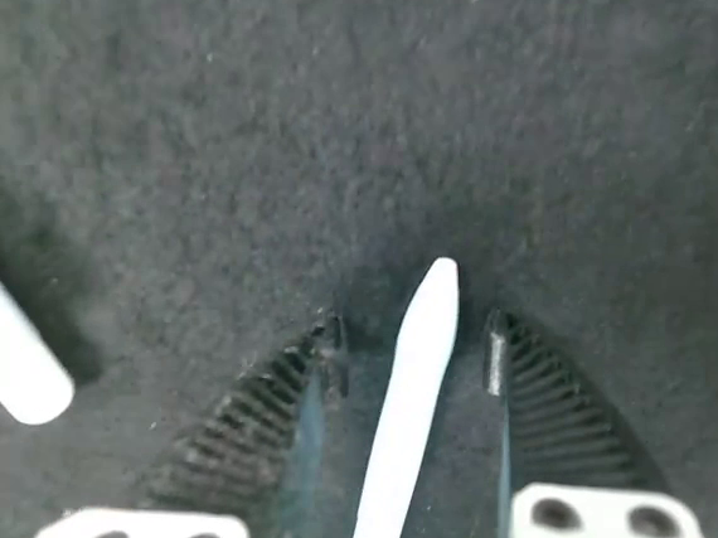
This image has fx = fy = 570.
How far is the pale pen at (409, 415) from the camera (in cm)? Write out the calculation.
True span ≈ 1.1 cm
Opposite edges: (382, 409), (431, 420)
Apparent span = √((431 - 382)² + (420 - 409)²) = 50 px
Depth = focal length · true span / apparent span = 570 · 1.1 / 50 = 12.5 cm
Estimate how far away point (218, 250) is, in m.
0.114
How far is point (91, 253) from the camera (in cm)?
11.4
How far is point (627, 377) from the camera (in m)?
0.128
